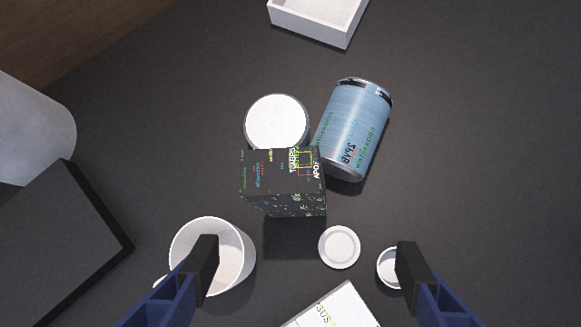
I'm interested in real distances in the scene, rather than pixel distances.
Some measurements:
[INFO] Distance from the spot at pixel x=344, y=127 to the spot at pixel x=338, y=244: 15 cm
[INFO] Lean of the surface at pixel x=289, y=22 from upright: 0°
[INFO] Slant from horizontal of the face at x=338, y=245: 0°
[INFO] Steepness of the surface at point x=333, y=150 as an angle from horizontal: 7°
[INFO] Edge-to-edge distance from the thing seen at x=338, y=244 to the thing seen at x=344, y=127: 6 cm
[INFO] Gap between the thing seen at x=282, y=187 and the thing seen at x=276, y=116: 3 cm
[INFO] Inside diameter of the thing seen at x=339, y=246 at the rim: 4 cm
